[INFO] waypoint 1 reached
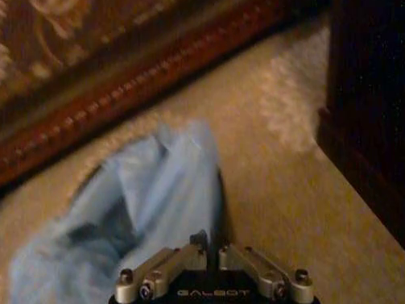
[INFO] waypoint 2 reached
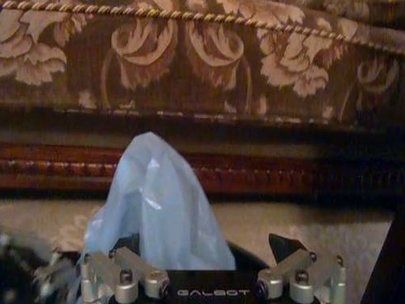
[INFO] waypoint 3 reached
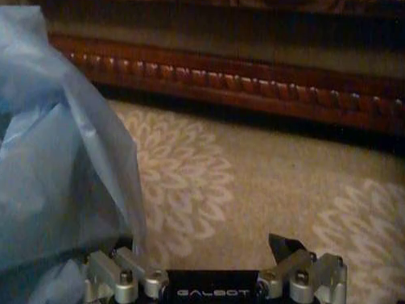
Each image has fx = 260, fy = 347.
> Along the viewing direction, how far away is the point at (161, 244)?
17.9 in
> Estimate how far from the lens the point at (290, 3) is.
18.0 in
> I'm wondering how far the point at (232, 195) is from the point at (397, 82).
14.7 in
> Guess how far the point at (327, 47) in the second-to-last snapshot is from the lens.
25.7 in
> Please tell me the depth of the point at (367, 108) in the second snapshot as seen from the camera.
28.1 in
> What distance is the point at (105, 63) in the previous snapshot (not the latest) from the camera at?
20.7 in
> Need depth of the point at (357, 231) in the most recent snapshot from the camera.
19.2 in
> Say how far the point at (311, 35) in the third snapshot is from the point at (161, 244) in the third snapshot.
17.0 in
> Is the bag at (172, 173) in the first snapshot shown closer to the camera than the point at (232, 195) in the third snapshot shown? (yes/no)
Yes
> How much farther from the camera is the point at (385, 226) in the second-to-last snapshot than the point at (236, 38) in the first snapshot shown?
5.1 in
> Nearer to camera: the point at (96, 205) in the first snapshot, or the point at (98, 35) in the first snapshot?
The point at (96, 205) in the first snapshot
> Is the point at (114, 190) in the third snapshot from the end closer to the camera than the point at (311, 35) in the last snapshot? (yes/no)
Yes
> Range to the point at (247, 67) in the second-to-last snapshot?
23.8 in
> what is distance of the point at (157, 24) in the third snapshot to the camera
24.1 in
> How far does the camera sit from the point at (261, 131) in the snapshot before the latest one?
30.1 in
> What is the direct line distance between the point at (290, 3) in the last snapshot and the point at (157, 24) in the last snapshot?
11.9 in
